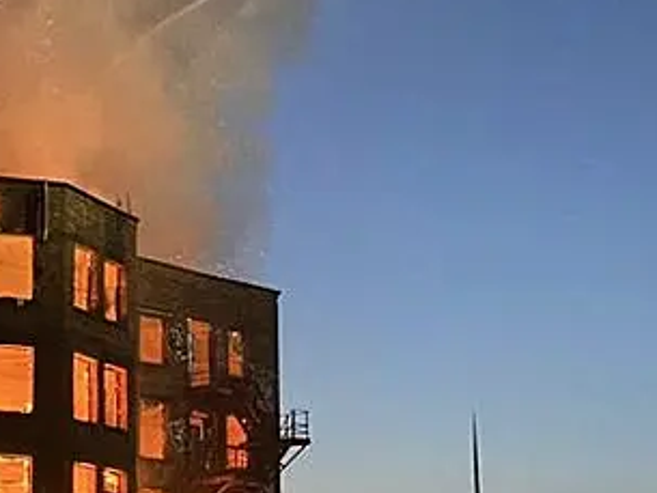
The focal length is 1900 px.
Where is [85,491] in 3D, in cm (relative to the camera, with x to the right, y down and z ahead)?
(-823, 835, 6401)

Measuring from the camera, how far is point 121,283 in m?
68.0

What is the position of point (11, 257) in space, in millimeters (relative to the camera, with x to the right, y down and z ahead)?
(-10683, 368, 63595)

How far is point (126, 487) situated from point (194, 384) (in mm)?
8017

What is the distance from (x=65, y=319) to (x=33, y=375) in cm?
232

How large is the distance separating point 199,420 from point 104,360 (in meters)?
7.69

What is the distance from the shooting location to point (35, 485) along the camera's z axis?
6195cm

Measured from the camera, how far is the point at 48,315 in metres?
63.6

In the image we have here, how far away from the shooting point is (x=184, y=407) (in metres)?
72.7

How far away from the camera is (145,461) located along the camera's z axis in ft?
232

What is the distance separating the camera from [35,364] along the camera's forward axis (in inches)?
2487

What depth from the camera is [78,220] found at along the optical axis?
65311 mm

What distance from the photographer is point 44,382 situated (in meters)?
63.1

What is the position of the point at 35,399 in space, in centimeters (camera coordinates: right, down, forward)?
(-976, 513, 6285)

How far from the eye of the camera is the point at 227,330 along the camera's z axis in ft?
250

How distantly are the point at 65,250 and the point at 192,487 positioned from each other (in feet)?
39.0
